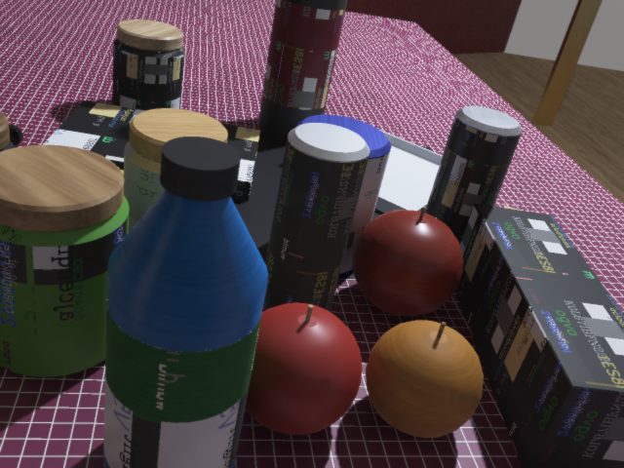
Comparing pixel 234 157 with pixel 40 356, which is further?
pixel 40 356

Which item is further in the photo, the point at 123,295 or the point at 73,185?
the point at 73,185

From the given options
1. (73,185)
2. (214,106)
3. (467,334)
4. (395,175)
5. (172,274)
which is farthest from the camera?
(214,106)

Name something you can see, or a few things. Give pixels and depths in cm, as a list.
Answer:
- jar (147,65): 65.6 cm
- can (314,214): 39.2 cm
- bottle (182,318): 23.9 cm

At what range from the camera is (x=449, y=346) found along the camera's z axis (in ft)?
1.153

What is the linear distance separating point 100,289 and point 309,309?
115mm

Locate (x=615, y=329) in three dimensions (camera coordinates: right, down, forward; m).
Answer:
(0.184, 0.058, 0.380)

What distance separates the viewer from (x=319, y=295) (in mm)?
429

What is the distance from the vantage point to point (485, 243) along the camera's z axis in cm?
46.7

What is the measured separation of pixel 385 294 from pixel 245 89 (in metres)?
0.497

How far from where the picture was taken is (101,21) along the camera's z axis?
1001 millimetres

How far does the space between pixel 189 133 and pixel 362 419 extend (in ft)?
0.683

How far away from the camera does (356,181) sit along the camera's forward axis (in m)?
0.391

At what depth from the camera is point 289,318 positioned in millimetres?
339

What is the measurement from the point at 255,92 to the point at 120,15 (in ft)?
1.207

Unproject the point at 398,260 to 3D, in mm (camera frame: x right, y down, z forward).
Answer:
(59, 18, 429)

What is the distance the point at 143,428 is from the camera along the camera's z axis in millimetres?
271

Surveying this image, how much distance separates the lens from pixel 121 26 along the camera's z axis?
656 mm
